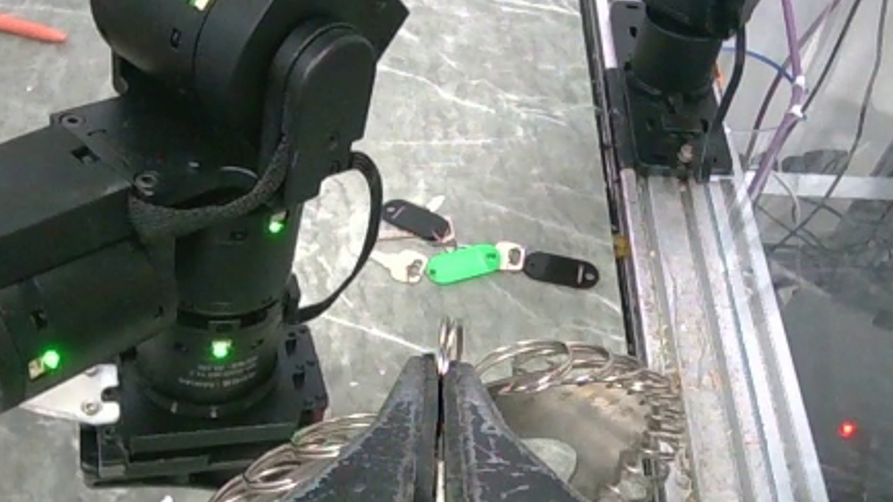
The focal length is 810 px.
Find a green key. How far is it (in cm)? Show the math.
Pixel: (470, 262)
Opposite edges: (427, 273), (498, 255)
Size in the image = sqrt((498 - 427)^2 + (273 - 255)^2) = 73 px
Physical size: about 4.9 cm
Distance = focal length * physical size / size in the image = 810 * 4.9 / 73 = 54.4 cm
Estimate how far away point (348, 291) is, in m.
0.509
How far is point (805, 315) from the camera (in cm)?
51.0
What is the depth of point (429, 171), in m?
0.572
